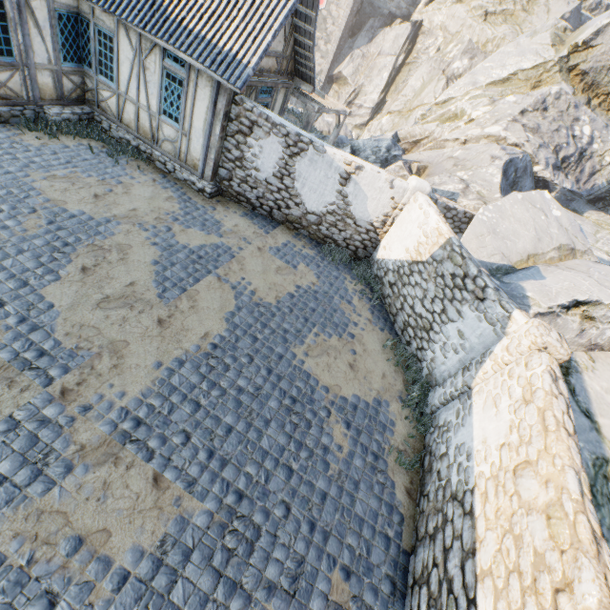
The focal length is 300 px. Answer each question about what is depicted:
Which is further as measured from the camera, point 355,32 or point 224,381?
point 355,32

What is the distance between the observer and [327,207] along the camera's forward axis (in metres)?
10.2

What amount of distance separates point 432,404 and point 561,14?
36.6 meters

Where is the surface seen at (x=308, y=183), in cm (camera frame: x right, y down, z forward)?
(11, -390, 979)

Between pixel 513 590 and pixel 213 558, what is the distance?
369 centimetres

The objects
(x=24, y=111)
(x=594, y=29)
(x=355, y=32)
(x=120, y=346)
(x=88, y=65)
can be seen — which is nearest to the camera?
(x=120, y=346)

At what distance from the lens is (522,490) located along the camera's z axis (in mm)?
4074

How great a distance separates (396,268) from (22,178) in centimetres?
1025

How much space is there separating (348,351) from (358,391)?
112 cm

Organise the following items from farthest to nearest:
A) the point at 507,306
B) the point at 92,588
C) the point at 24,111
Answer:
1. the point at 24,111
2. the point at 507,306
3. the point at 92,588

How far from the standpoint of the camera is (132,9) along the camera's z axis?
310 inches

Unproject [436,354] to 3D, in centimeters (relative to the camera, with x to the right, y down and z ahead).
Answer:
(339, 127, 788)

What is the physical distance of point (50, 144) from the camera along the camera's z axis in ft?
28.8

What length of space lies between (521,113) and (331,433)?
61.0ft

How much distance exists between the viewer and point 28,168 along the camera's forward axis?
7793mm

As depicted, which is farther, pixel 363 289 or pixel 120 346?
pixel 363 289

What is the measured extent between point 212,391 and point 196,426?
700mm

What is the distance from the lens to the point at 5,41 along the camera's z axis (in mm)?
7777

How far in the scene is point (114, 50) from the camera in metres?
8.88

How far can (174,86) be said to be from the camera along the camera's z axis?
8.72m

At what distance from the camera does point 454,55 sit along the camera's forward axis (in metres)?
26.0

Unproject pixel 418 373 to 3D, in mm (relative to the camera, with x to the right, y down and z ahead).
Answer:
(2999, 1794, 8031)

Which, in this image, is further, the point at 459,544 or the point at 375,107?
the point at 375,107
